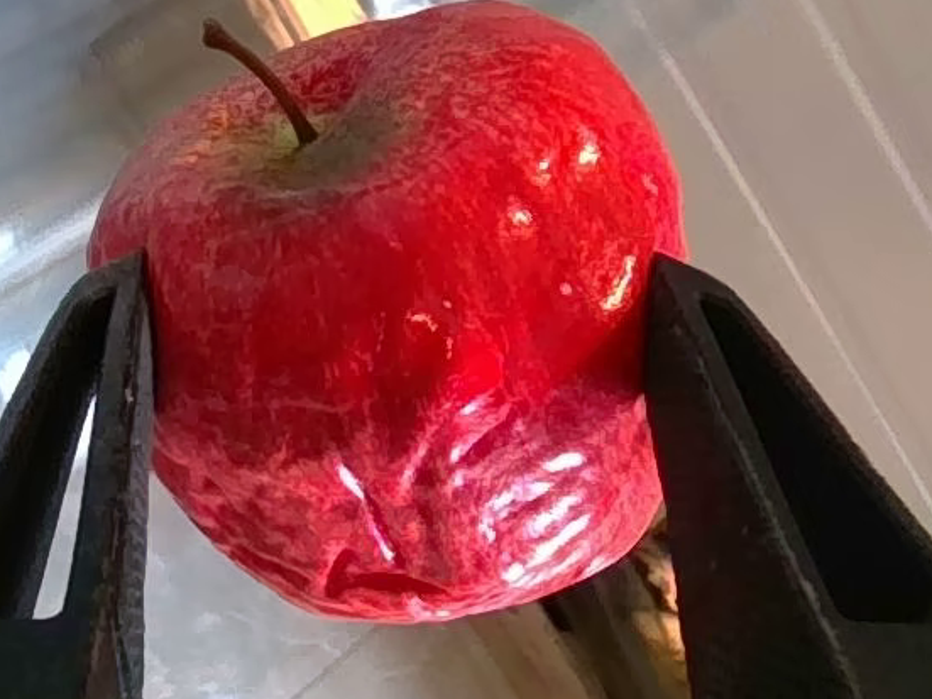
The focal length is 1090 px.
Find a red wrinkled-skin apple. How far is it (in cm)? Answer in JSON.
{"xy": [400, 239], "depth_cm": 10.9}
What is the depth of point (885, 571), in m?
0.083
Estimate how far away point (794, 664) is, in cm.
7.8
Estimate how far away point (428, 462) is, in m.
0.111
